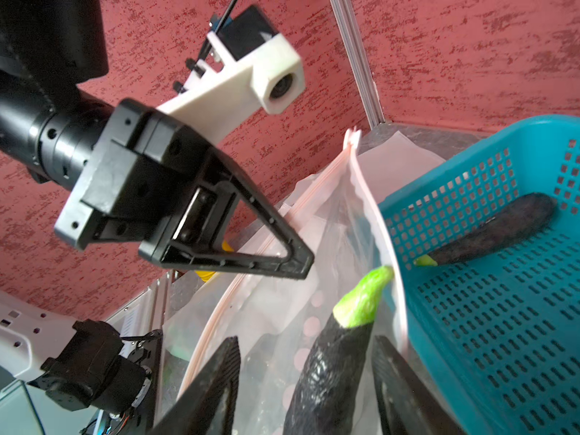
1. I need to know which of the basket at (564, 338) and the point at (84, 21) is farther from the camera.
The basket at (564, 338)
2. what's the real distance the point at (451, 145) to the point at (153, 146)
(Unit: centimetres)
53.8 centimetres
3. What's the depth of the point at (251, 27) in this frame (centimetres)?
13.9 centimetres
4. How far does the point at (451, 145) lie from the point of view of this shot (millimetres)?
470 millimetres
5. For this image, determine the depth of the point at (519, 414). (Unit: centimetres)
19.1 centimetres
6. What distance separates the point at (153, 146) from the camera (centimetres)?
10.8 centimetres
